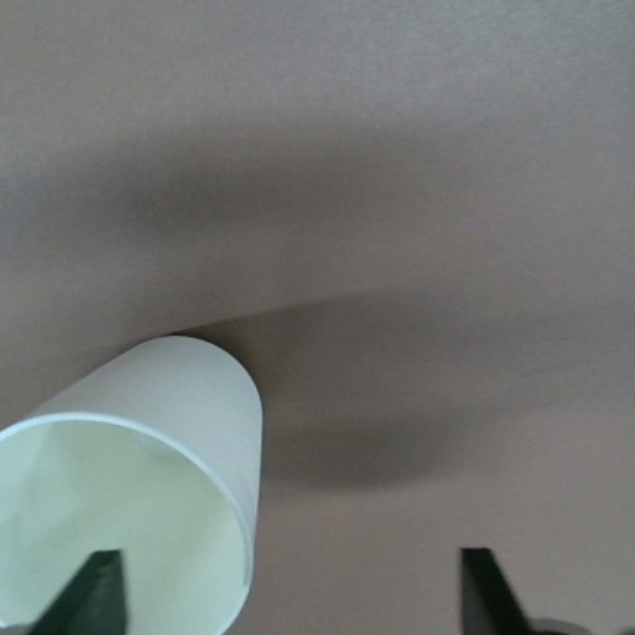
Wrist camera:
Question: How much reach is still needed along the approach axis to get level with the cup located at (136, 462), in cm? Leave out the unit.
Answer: 6.6

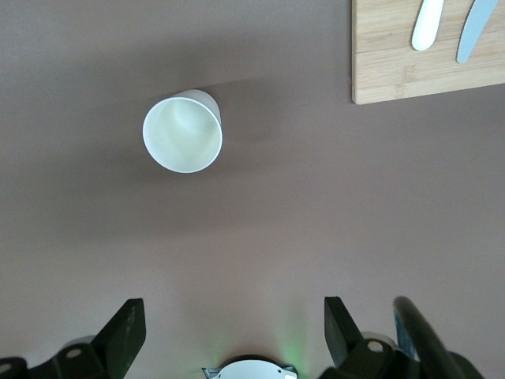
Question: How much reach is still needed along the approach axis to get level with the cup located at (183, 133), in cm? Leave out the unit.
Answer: 21.2

